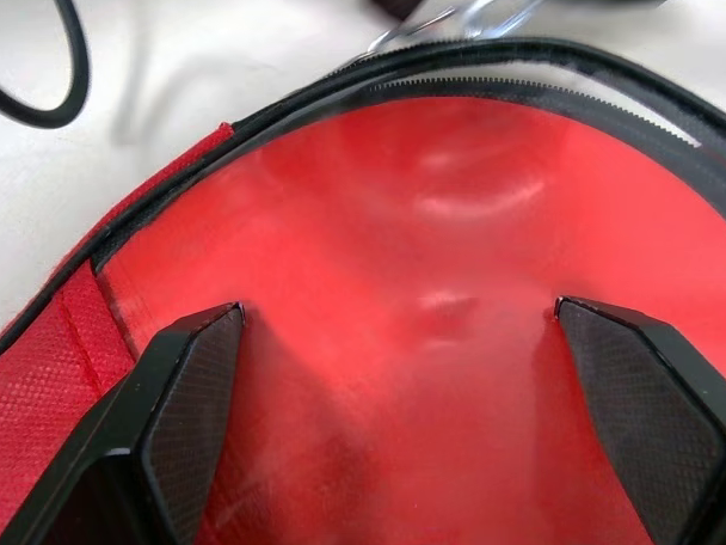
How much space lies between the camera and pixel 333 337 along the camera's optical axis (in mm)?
101

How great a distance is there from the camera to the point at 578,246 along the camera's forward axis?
110 millimetres

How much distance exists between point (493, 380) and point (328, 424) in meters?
0.04

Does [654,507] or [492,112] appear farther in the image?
[492,112]

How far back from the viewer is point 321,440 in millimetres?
92

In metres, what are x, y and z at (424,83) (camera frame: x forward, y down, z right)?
(0.132, -0.053, 0.017)

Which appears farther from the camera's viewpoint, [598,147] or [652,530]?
[598,147]

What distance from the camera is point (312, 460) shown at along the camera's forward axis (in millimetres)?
90

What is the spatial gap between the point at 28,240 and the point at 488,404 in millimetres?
124

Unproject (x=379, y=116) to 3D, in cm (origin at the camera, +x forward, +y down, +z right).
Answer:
(12.3, -4.0, 0.4)

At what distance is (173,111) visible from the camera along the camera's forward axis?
142 millimetres

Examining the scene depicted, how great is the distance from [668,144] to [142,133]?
0.477 ft

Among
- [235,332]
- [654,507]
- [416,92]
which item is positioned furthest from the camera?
[416,92]

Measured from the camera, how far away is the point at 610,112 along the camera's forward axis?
0.13 metres

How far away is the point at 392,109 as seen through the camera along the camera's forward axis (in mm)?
124

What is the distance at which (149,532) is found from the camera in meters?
0.06

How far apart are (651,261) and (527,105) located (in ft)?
0.17

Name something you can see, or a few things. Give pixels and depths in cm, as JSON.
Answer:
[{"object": "paddle", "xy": [455, 220], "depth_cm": 11.3}]
